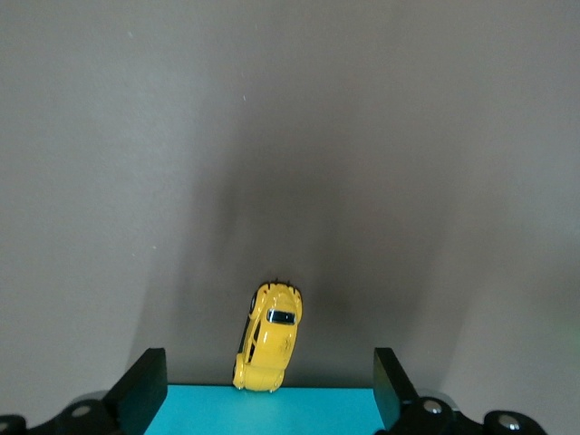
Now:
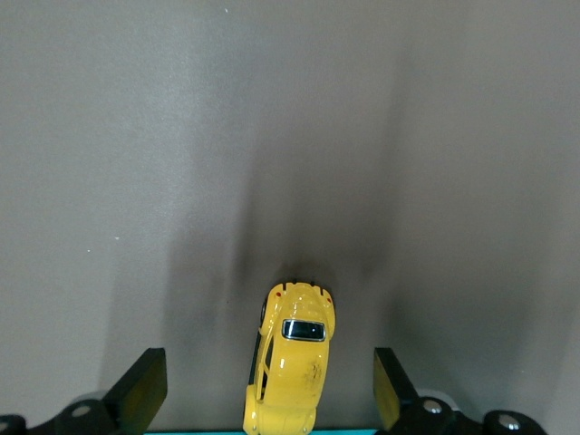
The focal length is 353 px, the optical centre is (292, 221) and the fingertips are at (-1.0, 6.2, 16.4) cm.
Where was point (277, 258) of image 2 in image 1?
[264, 265]
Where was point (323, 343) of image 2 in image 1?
[293, 326]
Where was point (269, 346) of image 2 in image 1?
[257, 327]
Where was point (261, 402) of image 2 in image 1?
[248, 364]
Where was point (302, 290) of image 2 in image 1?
[281, 289]
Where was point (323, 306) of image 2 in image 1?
[294, 301]
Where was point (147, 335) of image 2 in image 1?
[170, 317]
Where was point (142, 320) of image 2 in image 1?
[167, 305]
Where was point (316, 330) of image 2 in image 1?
[289, 317]
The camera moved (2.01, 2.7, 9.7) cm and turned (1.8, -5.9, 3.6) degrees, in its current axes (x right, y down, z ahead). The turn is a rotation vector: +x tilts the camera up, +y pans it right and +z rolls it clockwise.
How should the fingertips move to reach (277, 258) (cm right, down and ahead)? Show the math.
In image 1: (264, 265)
Lens distortion: small
With the camera's turn undone = (264, 265) rotated by (-1.8, 5.9, -3.6) degrees = (304, 277)
Parallax in x = 304 - 277 = 27 px
Pixels from centre = 304 - 292 = 12 px
Depth = (focal length * move right - pixels from centre * move ahead) / parallax = (353 * 2.01 - 12 * 9.7) / 27 = (709.53 - 116.4) / 27 = 593.13 / 27 = 22.0 cm
Right of the camera = (x - centre x) * depth / focal length = (277 - 292) * 22.0 / 353 = -0.9 cm
Down from the camera = (y - centre y) * depth / focal length = (258 - 221) * 22.0 / 353 = 2.3 cm
Offset = (right, down, depth) - fingertips = (-0.9, 2.3, 22.0) - (-1.0, 6.2, 16.4) = (0.1, -3.9, 5.6) cm
Would closing now pinch that exact spot? no
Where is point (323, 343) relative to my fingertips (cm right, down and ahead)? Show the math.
In image 1: (293, 326)
Lens distortion: small, but the shift is too small to rely on once the turn is undone
Depth by eye ≈ 20.0 cm
Right of the camera = (x - centre x) * depth / focal length = (323 - 292) * 20.0 / 353 = 1.8 cm
Down from the camera = (y - centre y) * depth / focal length = (343 - 221) * 20.0 / 353 = 6.9 cm
Offset = (right, down, depth) - fingertips = (1.8, 6.9, 20.0) - (-1.0, 6.2, 16.4) = (2.8, 0.7, 3.6) cm
Would closing now pinch that exact spot? no
